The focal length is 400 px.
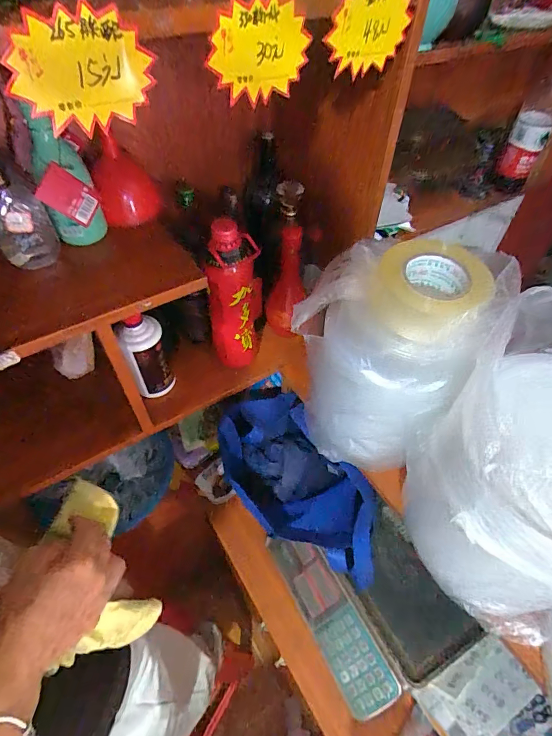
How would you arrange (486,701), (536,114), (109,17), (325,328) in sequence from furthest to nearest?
(536,114)
(486,701)
(325,328)
(109,17)

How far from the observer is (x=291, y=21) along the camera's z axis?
349 mm

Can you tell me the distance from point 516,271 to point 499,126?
0.56m

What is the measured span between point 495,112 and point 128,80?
2.556 ft

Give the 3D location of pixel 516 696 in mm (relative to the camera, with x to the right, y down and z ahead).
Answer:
(374, 510, 614)

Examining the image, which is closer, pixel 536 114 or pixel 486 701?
pixel 486 701

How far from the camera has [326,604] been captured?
2.396 feet

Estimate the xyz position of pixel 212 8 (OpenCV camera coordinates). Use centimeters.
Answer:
(-5.5, -31.2, 34.2)

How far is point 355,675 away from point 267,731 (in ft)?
2.74

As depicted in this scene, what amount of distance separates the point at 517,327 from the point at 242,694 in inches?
56.35

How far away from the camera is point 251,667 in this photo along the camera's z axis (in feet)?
4.39

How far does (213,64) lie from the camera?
0.37 m

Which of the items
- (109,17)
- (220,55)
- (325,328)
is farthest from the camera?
(325,328)

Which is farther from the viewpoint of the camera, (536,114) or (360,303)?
(536,114)

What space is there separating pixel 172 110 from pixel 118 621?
625 mm

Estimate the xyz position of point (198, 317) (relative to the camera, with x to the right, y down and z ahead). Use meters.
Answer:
(-0.131, -0.086, 0.673)

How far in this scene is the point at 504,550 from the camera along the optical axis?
393 millimetres

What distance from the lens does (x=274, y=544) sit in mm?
803

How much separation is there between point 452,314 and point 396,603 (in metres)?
0.53

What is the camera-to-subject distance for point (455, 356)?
0.46 m

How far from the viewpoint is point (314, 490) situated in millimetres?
746

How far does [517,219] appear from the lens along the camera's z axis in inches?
47.20

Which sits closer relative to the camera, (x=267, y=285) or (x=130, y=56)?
(x=130, y=56)
